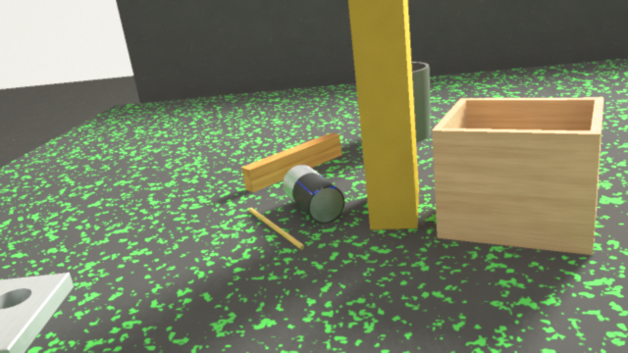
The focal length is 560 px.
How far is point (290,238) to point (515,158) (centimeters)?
about 14.0 cm
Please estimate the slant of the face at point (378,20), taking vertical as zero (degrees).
about 0°
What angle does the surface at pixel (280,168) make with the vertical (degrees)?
about 0°
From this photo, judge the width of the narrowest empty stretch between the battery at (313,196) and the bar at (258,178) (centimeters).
about 3.8 cm
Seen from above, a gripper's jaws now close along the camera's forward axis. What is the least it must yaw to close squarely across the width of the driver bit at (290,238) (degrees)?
about 59°
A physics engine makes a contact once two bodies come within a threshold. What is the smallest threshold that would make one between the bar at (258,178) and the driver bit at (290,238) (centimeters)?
about 3.5 cm
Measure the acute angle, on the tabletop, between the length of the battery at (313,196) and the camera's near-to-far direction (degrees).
about 19°
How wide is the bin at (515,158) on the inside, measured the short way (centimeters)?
about 6.0 cm
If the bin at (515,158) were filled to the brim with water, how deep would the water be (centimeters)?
about 6.2 cm
